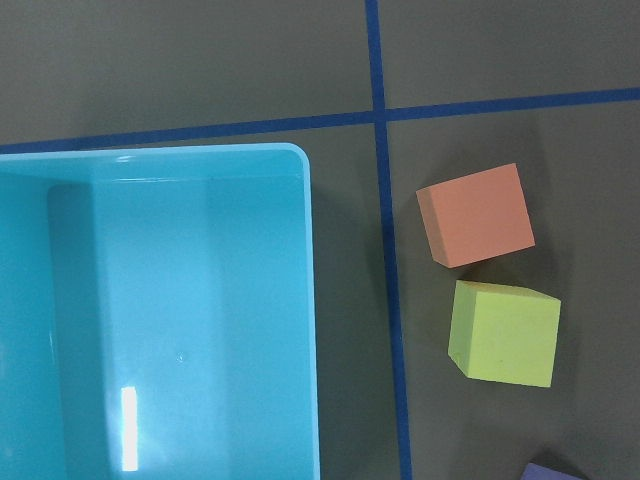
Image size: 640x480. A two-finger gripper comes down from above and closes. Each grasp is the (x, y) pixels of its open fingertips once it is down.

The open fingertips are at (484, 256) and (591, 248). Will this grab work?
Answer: No

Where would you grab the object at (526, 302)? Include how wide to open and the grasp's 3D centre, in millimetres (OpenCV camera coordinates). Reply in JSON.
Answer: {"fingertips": [[489, 384], [504, 272]], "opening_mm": 90, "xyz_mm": [139, 69, 365]}

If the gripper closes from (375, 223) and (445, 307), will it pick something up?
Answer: No

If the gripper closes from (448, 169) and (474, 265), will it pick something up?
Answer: Yes

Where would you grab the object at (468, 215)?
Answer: [[413, 230], [525, 196]]

